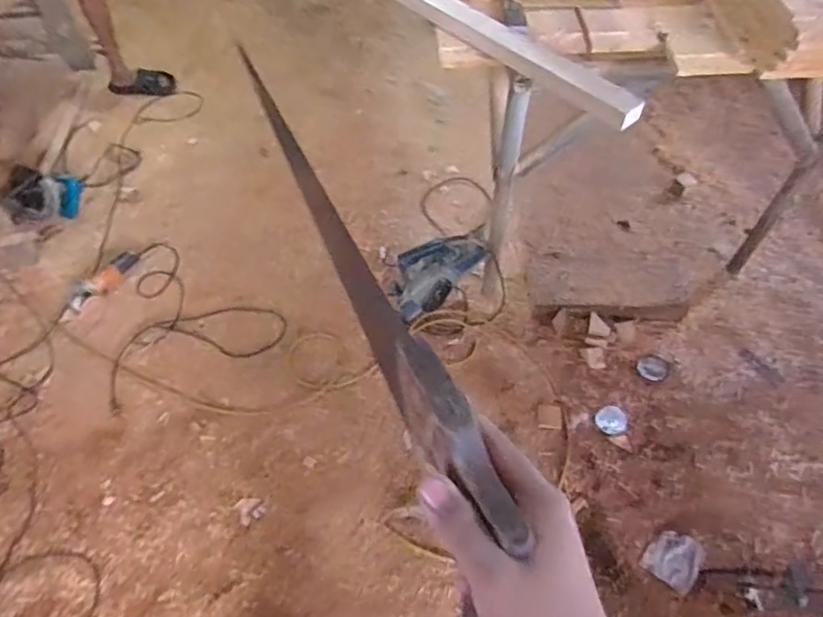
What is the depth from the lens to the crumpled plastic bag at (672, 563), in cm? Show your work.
Edge pixels: (650, 542), (698, 577)
Actual span parallel to the image plane ~ 13.9 cm
Apparent span = sqrt((698 - 650)**2 + (577 - 542)**2) = 59 px
Focal length ~ 580 px
Distance = focal length * actual span / apparent span = 580 * 13.9 / 59 = 136.6 cm
